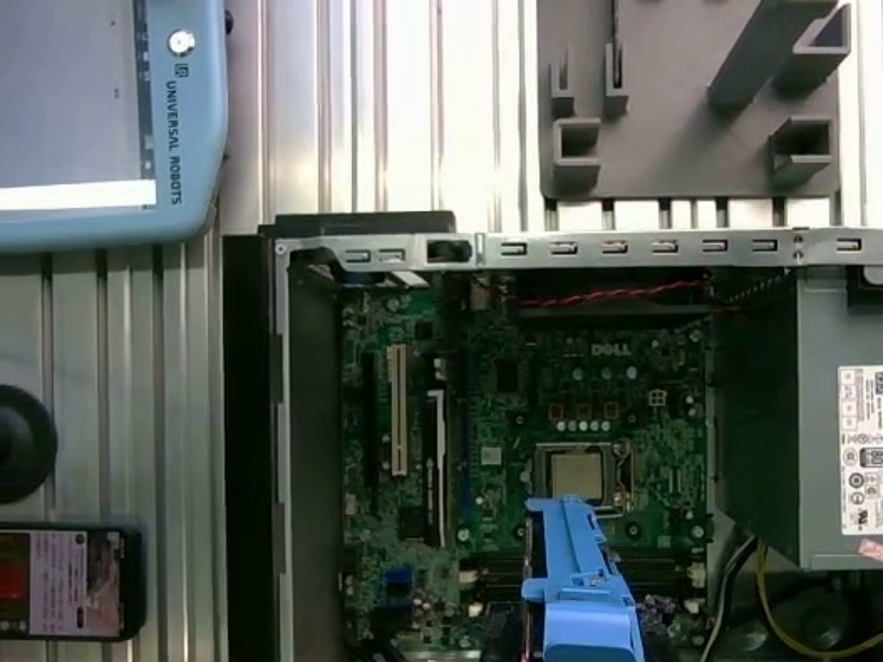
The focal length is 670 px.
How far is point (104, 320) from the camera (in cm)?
46.4
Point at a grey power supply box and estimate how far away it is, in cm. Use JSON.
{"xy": [835, 471], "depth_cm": 30.3}
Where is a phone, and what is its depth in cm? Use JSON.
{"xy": [72, 580], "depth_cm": 45.0}
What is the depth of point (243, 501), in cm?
28.9
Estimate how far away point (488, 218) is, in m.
0.46
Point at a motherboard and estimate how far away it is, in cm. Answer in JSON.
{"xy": [481, 409], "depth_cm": 44.5}
